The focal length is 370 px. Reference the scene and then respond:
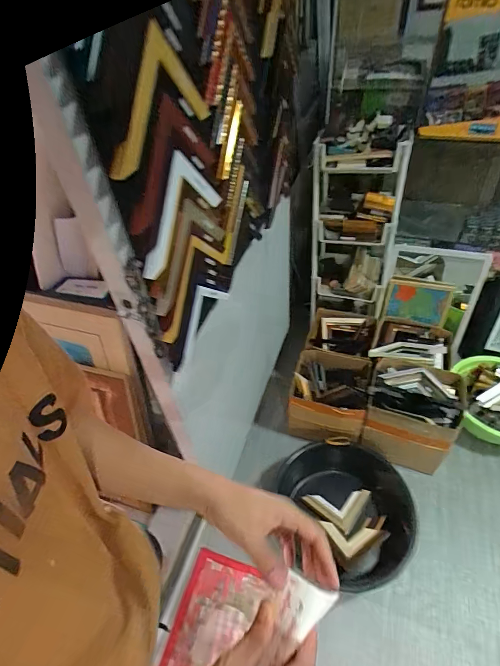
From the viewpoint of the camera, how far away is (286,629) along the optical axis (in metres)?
0.330

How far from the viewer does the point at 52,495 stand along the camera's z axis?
1.099ft

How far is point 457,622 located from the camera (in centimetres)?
113.3

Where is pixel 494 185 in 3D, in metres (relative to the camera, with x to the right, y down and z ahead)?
(1.425, -0.864, 2.154)

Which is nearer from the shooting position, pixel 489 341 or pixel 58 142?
pixel 58 142

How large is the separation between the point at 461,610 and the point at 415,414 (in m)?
0.604

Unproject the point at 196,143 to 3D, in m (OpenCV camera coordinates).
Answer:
(-0.091, -0.323, 0.627)

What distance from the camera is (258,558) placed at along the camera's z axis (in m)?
0.348

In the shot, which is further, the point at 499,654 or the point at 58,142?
the point at 499,654

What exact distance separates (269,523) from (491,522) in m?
1.361

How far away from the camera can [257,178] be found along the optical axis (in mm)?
965

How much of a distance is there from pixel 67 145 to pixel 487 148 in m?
2.243

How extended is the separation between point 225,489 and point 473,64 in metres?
1.549

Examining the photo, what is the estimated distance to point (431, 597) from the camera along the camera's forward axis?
1.188 meters

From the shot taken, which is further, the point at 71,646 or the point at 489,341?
the point at 489,341

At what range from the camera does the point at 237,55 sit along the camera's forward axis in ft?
2.494

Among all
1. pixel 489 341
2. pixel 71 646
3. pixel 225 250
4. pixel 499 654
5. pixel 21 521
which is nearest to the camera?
pixel 21 521

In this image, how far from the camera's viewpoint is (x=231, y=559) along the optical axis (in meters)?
1.269

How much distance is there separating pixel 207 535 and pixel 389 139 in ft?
5.133

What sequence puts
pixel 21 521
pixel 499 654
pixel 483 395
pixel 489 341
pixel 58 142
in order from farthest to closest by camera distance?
pixel 489 341
pixel 483 395
pixel 499 654
pixel 58 142
pixel 21 521

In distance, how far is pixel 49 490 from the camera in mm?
331

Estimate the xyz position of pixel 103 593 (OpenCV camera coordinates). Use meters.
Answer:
(-0.166, 0.296, 0.419)

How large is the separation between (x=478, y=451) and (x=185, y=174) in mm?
1538
